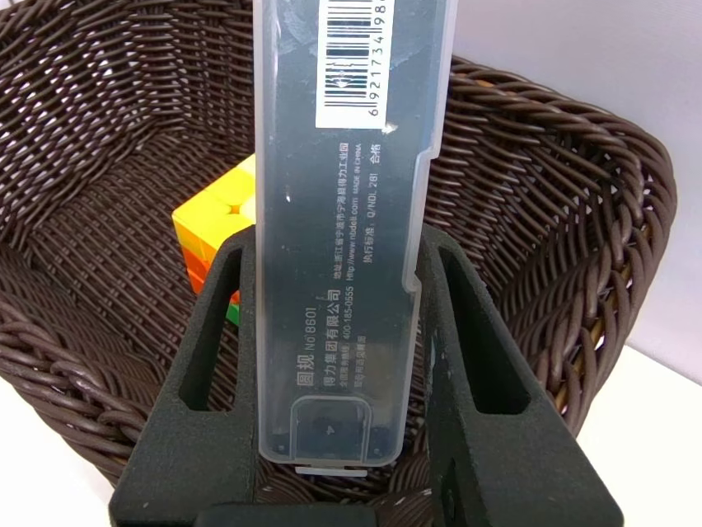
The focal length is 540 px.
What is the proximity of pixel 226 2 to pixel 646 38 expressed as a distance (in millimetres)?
193

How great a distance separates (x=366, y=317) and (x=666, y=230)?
0.120 metres

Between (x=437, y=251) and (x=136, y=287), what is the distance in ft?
0.673

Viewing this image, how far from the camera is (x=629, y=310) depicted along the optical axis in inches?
6.29

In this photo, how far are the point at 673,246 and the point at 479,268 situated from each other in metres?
0.078

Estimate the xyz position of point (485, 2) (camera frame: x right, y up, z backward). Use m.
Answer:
(0.054, 0.107, -0.227)

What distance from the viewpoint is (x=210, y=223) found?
21.5 centimetres

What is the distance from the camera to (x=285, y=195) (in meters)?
0.101

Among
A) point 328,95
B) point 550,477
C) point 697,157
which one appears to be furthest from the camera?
point 697,157

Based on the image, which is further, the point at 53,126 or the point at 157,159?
the point at 157,159

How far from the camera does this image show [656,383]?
10.72 inches

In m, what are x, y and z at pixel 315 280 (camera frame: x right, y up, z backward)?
(-0.007, -0.003, -0.108)

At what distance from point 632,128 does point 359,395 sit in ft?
0.504

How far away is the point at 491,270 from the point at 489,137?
0.065 metres

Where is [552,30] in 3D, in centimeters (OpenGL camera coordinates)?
(7.7, 9.0, -21.6)

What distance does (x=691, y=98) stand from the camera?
0.661 ft

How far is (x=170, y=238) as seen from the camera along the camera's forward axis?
28.8 cm

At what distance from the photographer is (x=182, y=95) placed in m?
0.325

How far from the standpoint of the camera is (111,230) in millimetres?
287

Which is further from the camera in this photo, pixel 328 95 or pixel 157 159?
pixel 157 159

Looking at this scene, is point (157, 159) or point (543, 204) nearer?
point (543, 204)

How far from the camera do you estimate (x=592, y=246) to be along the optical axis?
0.199 metres

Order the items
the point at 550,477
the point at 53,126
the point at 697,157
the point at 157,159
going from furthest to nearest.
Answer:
1. the point at 157,159
2. the point at 53,126
3. the point at 697,157
4. the point at 550,477
